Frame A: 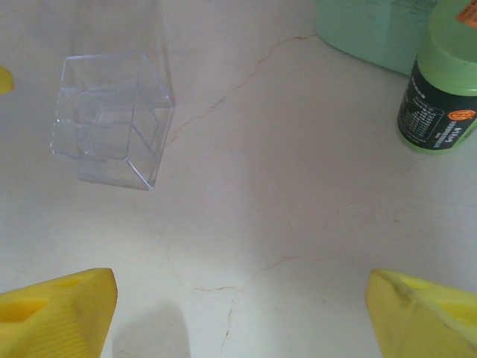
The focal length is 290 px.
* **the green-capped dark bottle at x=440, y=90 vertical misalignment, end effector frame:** 46 millimeters up
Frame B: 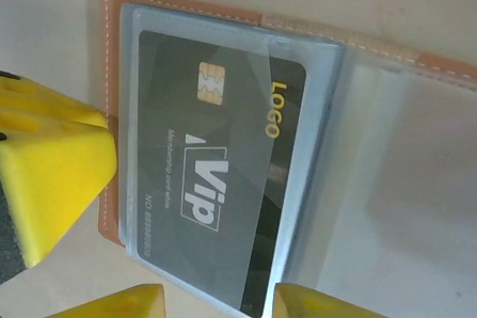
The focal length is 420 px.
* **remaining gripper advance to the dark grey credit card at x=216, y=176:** 41 millimeters
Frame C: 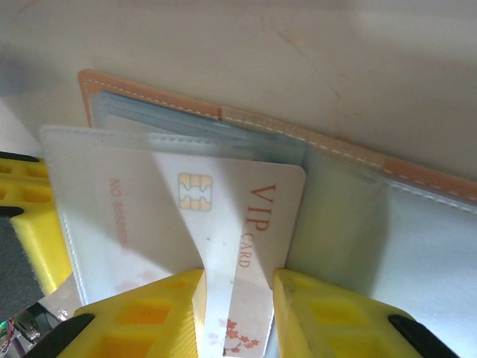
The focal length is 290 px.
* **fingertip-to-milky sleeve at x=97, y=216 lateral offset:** 48 millimeters to the left
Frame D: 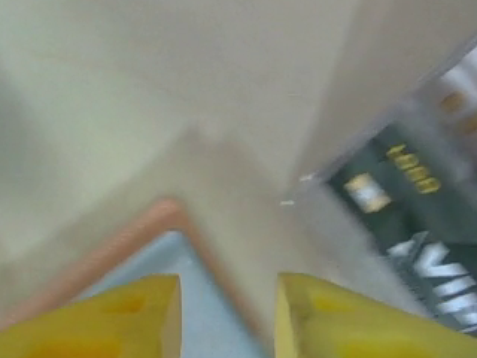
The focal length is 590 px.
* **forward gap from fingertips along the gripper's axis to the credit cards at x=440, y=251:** 56 millimeters
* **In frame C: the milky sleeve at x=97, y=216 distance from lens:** 96 millimeters
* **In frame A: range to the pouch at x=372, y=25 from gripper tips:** 210 millimeters
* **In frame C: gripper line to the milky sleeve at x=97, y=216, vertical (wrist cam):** 18 millimeters up
